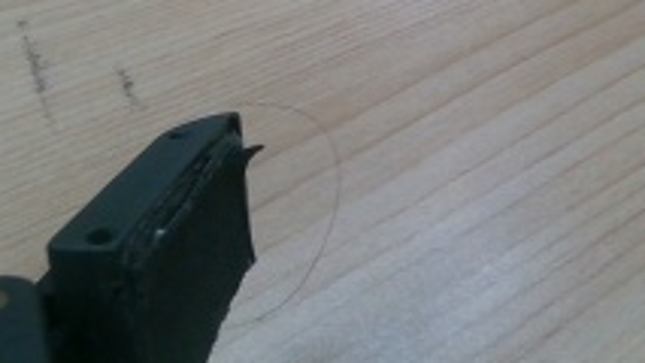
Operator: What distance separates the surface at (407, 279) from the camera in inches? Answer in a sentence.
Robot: The surface at (407, 279) lies at roughly 5.8 inches from the camera.
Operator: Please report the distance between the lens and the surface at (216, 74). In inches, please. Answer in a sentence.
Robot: Looking through the camera, the surface at (216, 74) is about 7.0 inches away.
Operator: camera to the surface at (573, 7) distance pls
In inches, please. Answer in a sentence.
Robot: The camera sees the surface at (573, 7) at a depth of 7.2 inches.
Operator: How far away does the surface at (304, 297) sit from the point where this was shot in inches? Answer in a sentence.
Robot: Measured from the camera, the surface at (304, 297) is 5.8 inches away.
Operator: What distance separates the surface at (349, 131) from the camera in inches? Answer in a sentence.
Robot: The estimated depth of the surface at (349, 131) from the camera is 6.6 inches.
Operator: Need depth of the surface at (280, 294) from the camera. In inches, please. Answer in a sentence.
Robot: Judging by eye, the surface at (280, 294) is 5.9 inches from the camera.
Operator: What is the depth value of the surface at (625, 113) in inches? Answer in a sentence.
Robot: The scene depth at the surface at (625, 113) is 6.5 inches.
